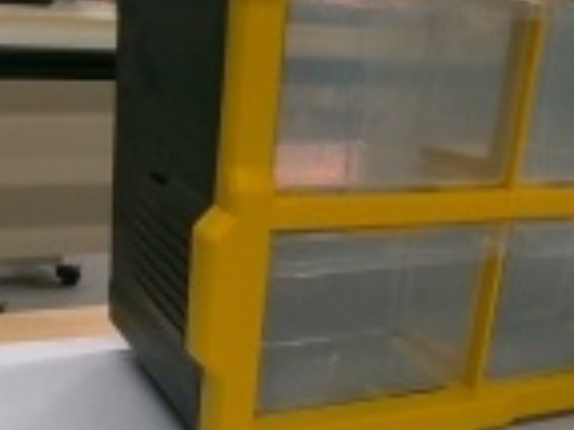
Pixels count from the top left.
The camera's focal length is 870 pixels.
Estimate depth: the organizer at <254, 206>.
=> Depth: 320 mm.
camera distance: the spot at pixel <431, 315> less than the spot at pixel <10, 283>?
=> Yes.
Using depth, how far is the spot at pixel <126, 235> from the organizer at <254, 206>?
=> 130 mm or so.
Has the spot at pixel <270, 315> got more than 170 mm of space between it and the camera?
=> Yes.
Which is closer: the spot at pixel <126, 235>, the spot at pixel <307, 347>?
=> The spot at pixel <307, 347> sits closer.
